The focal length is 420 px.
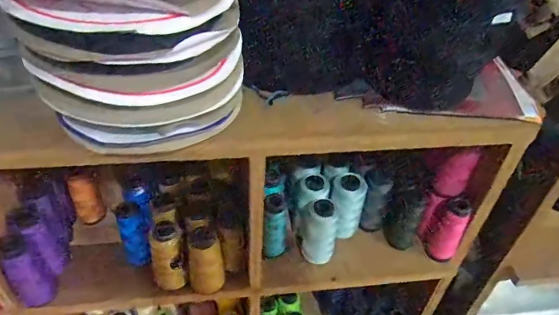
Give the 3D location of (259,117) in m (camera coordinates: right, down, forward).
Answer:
(-0.024, -0.048, 0.498)

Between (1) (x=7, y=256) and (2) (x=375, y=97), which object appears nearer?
(2) (x=375, y=97)

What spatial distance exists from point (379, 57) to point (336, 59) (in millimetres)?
51

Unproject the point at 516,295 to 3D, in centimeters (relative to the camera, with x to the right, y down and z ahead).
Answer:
(57.9, 33.8, 103.1)

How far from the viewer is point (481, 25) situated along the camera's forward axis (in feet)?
1.623

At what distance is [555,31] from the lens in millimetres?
543

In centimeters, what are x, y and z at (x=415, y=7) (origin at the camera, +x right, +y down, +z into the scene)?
(15.8, -17.4, 49.0)

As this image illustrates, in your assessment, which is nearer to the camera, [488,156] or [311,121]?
[311,121]

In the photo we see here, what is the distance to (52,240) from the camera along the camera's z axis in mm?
601

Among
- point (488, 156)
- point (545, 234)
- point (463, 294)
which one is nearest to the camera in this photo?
point (488, 156)

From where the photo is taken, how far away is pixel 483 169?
0.570 m

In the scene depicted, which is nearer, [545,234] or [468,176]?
[468,176]

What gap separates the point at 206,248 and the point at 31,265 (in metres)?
0.240

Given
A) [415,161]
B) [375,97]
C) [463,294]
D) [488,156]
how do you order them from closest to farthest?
[375,97] < [488,156] < [415,161] < [463,294]

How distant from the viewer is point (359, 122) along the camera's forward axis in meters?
0.493

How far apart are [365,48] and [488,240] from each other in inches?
17.11

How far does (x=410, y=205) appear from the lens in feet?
2.153

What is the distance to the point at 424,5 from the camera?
491 millimetres

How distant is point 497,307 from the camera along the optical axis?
1055mm

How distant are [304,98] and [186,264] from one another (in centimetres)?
28.6

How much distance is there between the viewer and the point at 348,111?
49.7 centimetres

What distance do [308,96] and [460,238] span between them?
0.344 meters

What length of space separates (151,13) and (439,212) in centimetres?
50.4
